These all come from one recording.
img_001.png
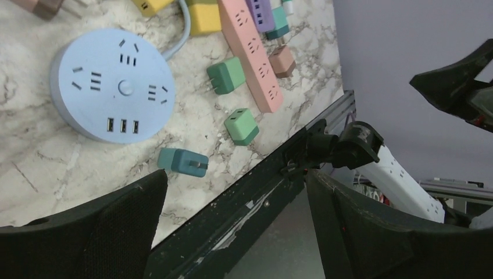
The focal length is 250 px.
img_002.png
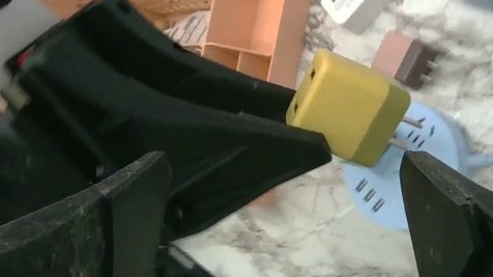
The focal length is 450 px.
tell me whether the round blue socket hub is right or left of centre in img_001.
left
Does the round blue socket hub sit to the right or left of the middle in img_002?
right
